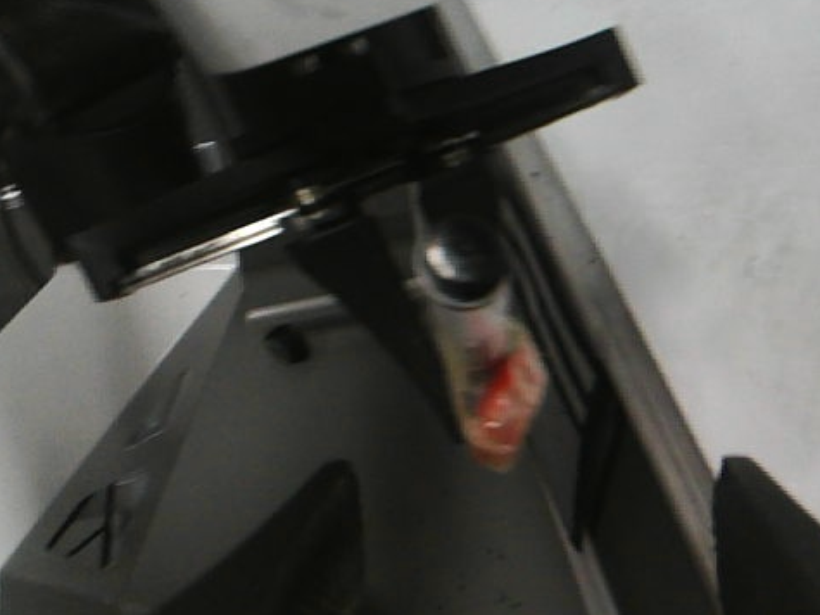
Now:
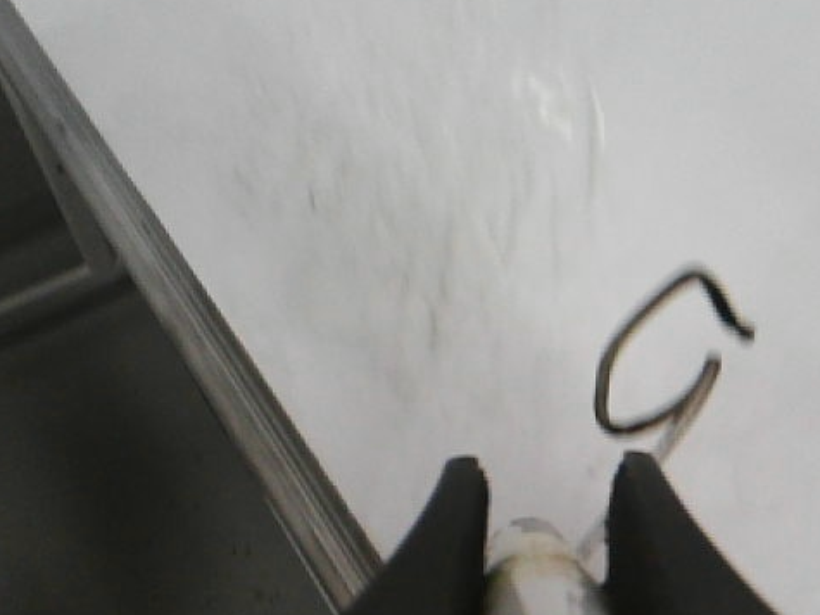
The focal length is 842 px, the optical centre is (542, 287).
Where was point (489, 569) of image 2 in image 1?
on the gripper
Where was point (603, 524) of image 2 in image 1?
on the gripper
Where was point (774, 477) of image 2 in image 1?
out of view
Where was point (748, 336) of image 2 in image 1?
out of view
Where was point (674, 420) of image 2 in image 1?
out of view
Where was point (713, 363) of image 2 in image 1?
out of view
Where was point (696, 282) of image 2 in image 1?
out of view
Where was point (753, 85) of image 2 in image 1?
out of view
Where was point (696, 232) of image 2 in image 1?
out of view
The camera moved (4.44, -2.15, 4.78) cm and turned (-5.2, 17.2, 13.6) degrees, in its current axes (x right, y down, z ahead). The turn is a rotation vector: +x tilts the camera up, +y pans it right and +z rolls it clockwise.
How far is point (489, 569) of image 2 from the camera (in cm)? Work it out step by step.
Match in image 1: it moves with the camera, so can't triangulate
Depth by eye ≈ 9.3 cm
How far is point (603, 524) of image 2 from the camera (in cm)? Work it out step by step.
Match in image 1: it moves with the camera, so can't triangulate
Depth by eye ≈ 9.1 cm
